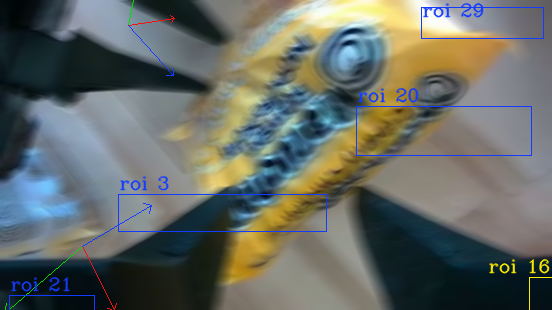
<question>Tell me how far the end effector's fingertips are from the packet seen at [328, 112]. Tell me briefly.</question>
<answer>Around 3.6 cm to the packet seen at [328, 112].</answer>
